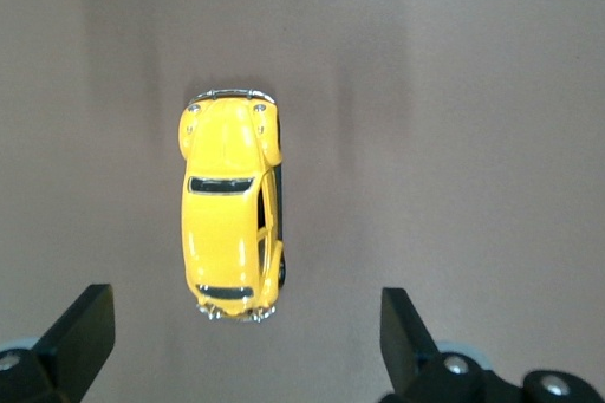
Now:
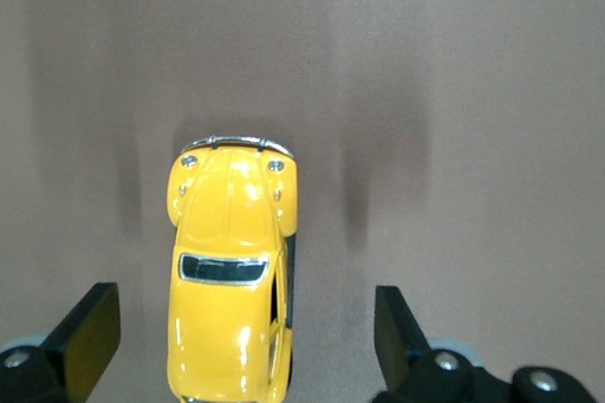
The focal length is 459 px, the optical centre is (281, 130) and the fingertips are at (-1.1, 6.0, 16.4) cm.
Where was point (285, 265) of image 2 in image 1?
[272, 187]
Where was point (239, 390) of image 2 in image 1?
[239, 278]
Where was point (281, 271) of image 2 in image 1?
[267, 189]
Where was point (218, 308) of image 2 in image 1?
[217, 214]
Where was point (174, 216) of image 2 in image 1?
[184, 151]
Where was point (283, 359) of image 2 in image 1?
[273, 259]
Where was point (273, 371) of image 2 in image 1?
[265, 267]
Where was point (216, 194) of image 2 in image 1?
[214, 131]
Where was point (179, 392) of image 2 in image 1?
[194, 284]
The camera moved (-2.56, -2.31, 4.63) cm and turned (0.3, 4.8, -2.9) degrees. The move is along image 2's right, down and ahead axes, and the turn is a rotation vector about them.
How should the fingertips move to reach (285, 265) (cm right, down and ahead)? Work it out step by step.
In image 1: (272, 187)
Lens distortion: small
Corrected for the turn = (272, 187) rotated by (-0.3, -4.8, 2.9) degrees = (230, 188)
Disparity in y = 188 − 265 = -77 px
Pixels from centre = 188 − 130 = 58 px
Depth = (focal length × move down − pixels from centre × move ahead) ÷ disparity = (459 × (-2.31) − 58 × 4.63) ÷ (-77) = (-1060.29 − 268.54) ÷ (-77) = -1328.83 ÷ (-77) = 17.3 cm
Right of the camera = (x − centre x) × depth ÷ focal length = (285 − 281) × 17.3 ÷ 459 = 0.2 cm
Down from the camera = (y − centre y) × depth ÷ focal length = (265 − 130) × 17.3 ÷ 459 = 5.1 cm
From the fingertips = (right, down, depth) − fingertips = (0.2, 5.1, 17.3) − (-1.1, 6.0, 16.4) = (1.3, -0.9, 0.9) cm
Between the fingers? maybe
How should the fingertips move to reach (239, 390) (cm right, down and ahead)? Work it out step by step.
In image 1: (239, 278)
Lens distortion: small
Corrected for the turn = (239, 278) rotated by (-0.3, -4.8, 2.9) degrees = (192, 279)
Disparity in y = 279 − 390 = -111 px
Pixels from centre = 279 − 130 = 149 px
Depth = (focal length × move down − pixels from centre × move ahead) ÷ disparity = (459 × (-2.31) − 149 × 4.63) ÷ (-111) = (-1060.29 − 689.87) ÷ (-111) = -1750.16 ÷ (-111) = 15.8 cm
Right of the camera = (x − centre x) × depth ÷ focal length = (239 − 281) × 15.8 ÷ 459 = -1.4 cm
Down from the camera = (y − centre y) × depth ÷ focal length = (390 − 130) × 15.8 ÷ 459 = 8.9 cm
From the fingertips = (right, down, depth) − fingertips = (-1.4, 8.9, 15.8) − (-1.1, 6.0, 16.4) = (-0.3, 2.9, -0.6) cm
Between the fingers? no
